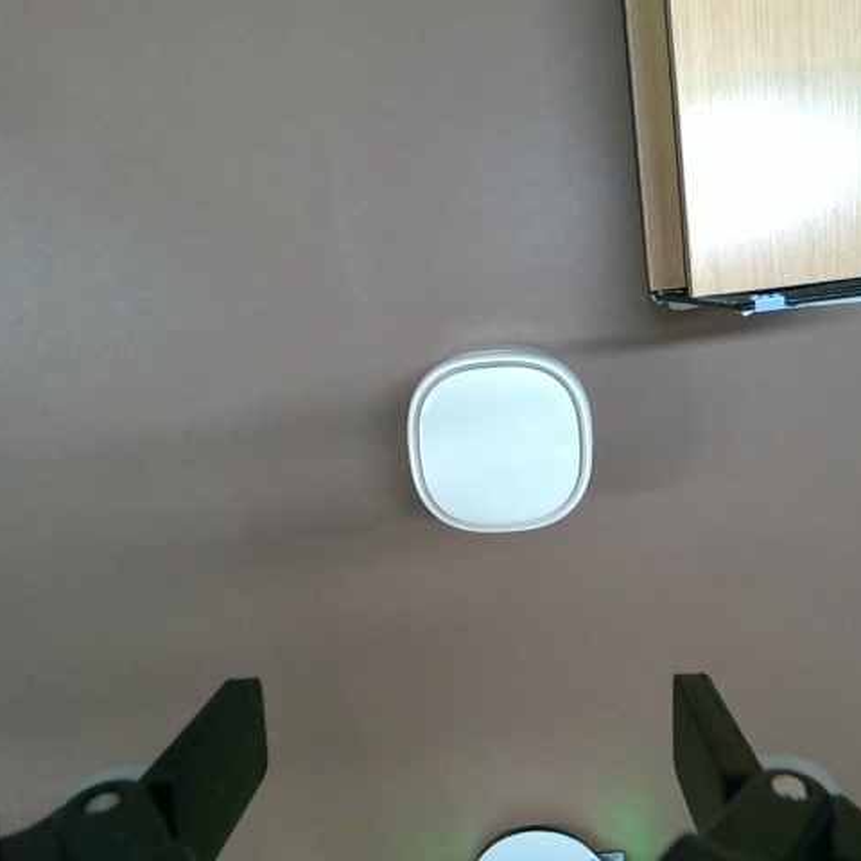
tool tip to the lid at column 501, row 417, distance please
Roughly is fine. Approx. 0.34 m
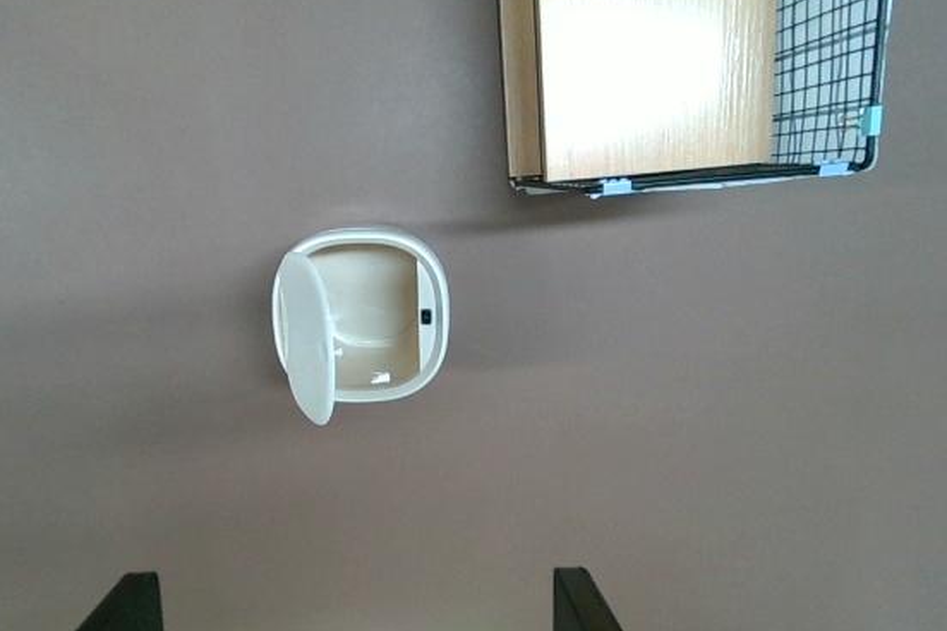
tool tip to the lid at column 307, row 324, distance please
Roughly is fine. Approx. 0.35 m
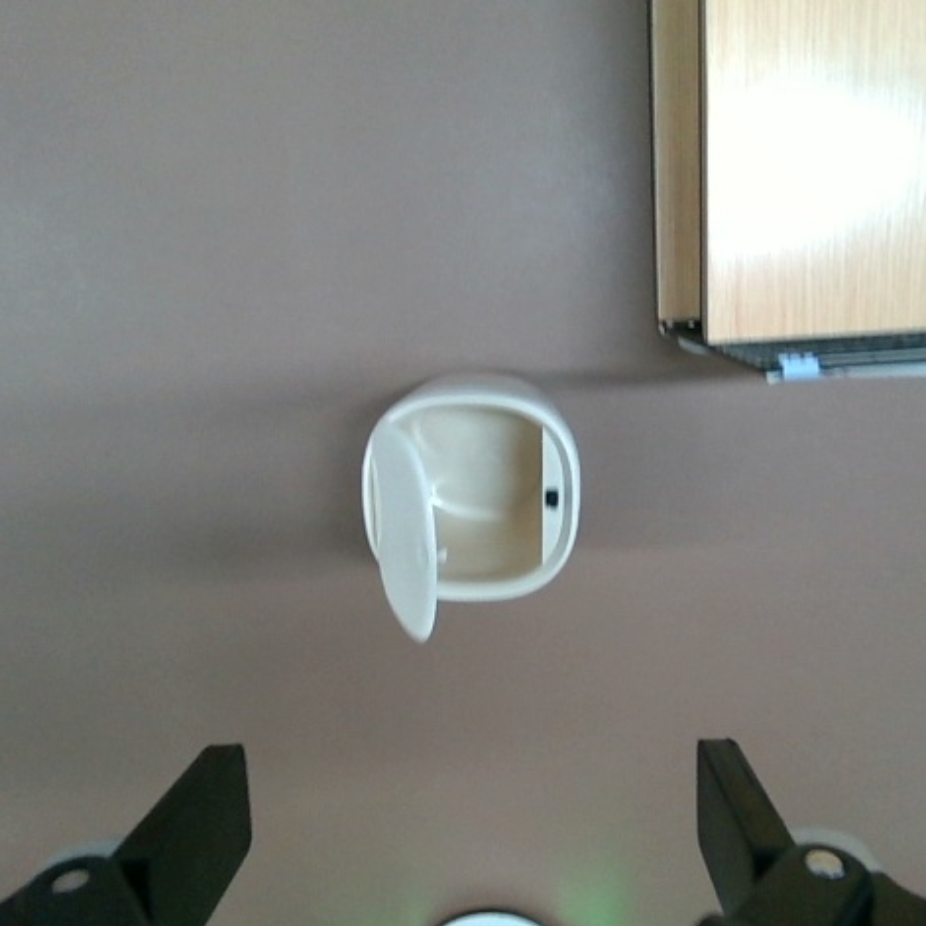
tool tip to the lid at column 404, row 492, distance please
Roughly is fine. Approx. 0.31 m
